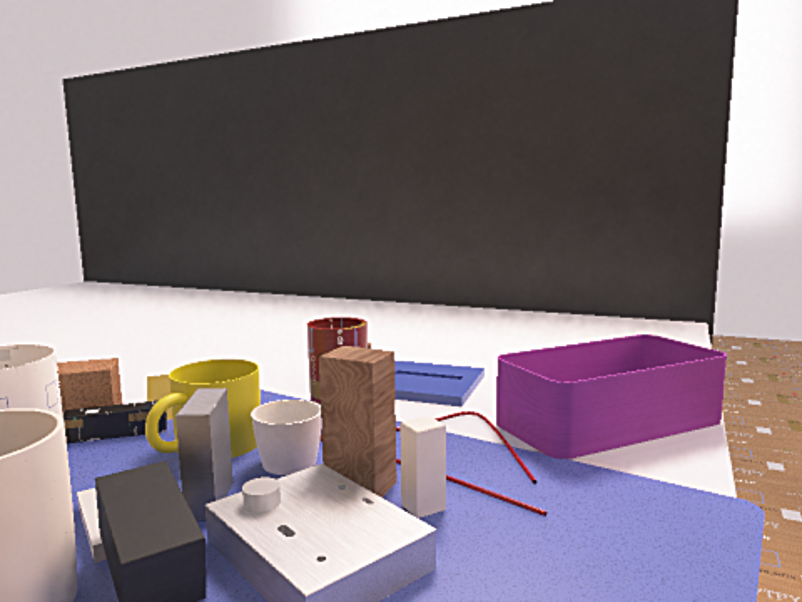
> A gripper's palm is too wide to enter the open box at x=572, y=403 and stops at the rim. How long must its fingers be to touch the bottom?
About 7 centimeters.
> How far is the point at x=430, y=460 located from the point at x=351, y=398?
About 7 centimeters.
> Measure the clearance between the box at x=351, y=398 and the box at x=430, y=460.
About 2 centimeters.
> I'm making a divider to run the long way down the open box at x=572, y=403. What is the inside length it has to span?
About 21 centimeters.
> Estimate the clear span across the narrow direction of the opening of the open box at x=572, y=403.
About 10 centimeters.
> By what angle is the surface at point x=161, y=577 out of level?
About 81 degrees.
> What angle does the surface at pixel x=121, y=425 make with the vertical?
About 0 degrees.
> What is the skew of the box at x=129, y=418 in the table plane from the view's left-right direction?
About 18 degrees.
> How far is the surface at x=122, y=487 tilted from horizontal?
About 9 degrees.
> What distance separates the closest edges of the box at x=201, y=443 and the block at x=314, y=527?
About 2 centimeters.
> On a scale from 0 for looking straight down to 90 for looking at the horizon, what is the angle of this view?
About 80 degrees.
